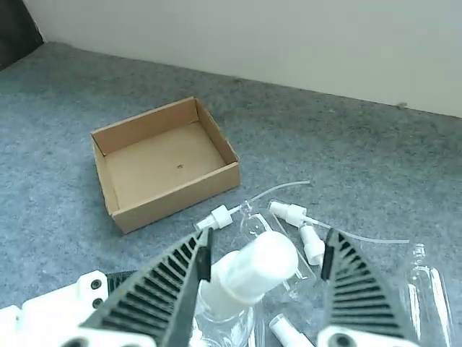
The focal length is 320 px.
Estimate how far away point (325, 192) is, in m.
0.394
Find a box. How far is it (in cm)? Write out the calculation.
Location: (177, 199)
Edge pixels: (101, 186), (222, 135)
Span in pixels = √((222 - 101)² + (186 - 135)²) = 131 px
Real span ≈ 16.0 cm
Depth = focal length · real span / span in pixels = 320 · 16.0 / 131 = 39.1 cm
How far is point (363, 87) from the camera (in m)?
0.488
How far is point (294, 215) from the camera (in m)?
0.356
